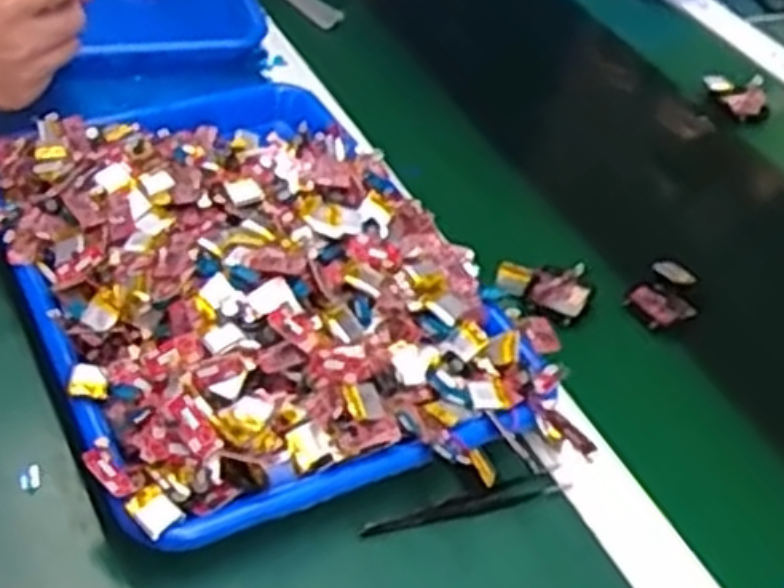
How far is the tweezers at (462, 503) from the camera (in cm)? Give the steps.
Edges: (360, 531), (556, 482)
Physical span parallel to the image plane ≈ 10.4 cm
Span in the image = √((556 − 360)² + (531 − 482)²) = 202 px
Focal length ≈ 1040 px
Distance from the camera = focal length × physical span ÷ span in the image = 1040 × 10.4 ÷ 202 = 53.5 cm
